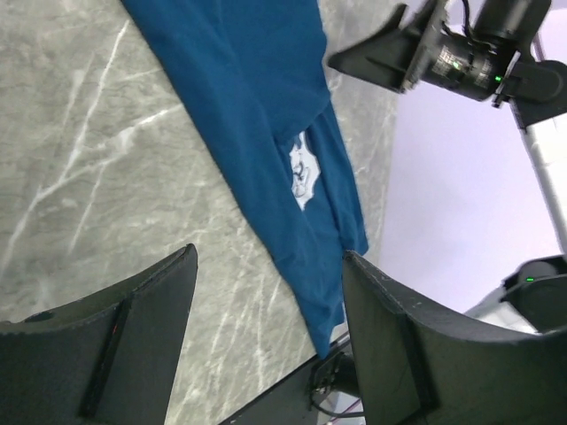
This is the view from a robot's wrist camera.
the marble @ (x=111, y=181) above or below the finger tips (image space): Above.
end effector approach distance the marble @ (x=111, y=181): 7.6 cm.
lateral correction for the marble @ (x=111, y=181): Left.
